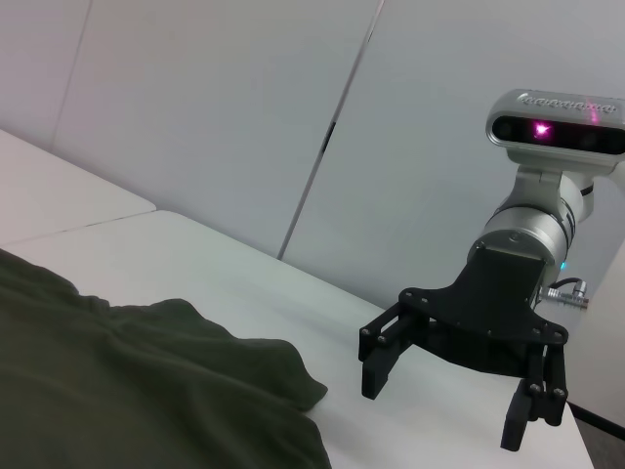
**Which object lies further away from the lens, the spot at pixel (x=415, y=185) or the spot at pixel (x=493, y=346)?**
spot at pixel (x=415, y=185)

**camera to the spot at pixel (x=320, y=146) longer than camera to the spot at pixel (x=444, y=324)? True or false?**
true

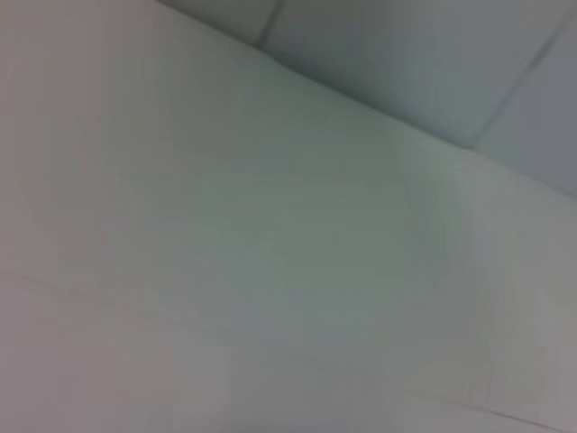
**Which object lies further away from the lens, the spot at pixel (x=18, y=314) or the spot at pixel (x=349, y=114)?**
spot at pixel (x=349, y=114)

**camera to the spot at pixel (x=510, y=386) longer than camera to the spot at pixel (x=435, y=96)? True or false?**
false

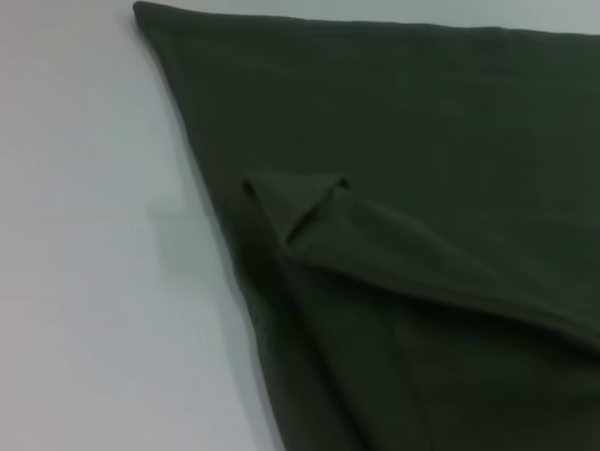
**Which object lies further away from the lens, the spot at pixel (x=175, y=254) or the spot at pixel (x=322, y=12)?**
spot at pixel (x=322, y=12)

**camera to the spot at pixel (x=177, y=53) longer than camera to the spot at pixel (x=240, y=4)? True or false?**
false

